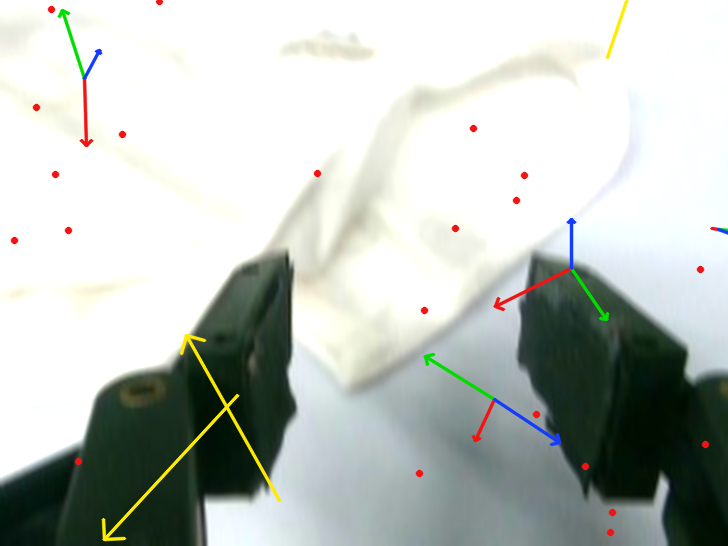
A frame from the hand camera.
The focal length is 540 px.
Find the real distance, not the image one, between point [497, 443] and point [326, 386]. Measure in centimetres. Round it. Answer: 4 cm
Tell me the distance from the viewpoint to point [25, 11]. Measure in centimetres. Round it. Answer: 23 cm
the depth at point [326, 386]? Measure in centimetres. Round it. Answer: 13 cm
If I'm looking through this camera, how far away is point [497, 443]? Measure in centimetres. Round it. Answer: 12 cm
